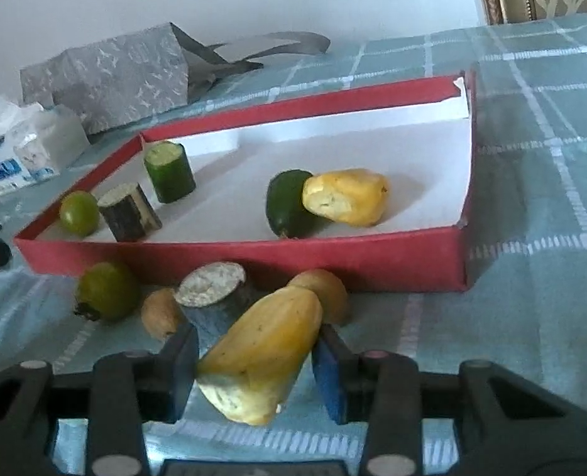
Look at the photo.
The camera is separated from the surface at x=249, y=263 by two hundred twenty-three millimetres.
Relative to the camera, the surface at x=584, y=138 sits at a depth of two hundred sixty-nine millimetres.
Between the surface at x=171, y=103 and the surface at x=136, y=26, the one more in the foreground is the surface at x=171, y=103.
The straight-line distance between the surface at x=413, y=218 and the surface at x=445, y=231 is seventy millimetres.
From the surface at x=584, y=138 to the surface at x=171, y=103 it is four hundred ninety-five millimetres.
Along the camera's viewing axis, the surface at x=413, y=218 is two hundred fifty-one millimetres out.
